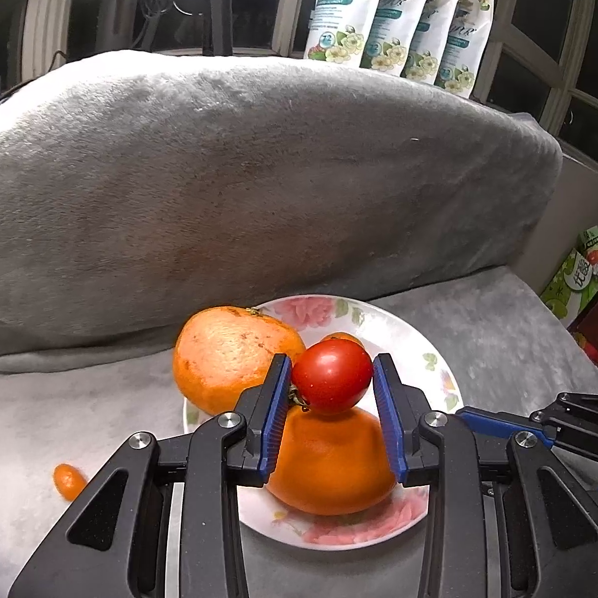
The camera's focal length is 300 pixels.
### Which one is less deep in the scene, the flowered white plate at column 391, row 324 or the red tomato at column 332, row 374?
The red tomato

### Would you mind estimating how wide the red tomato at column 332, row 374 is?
~3.1cm

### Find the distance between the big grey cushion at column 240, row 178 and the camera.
~14.9cm

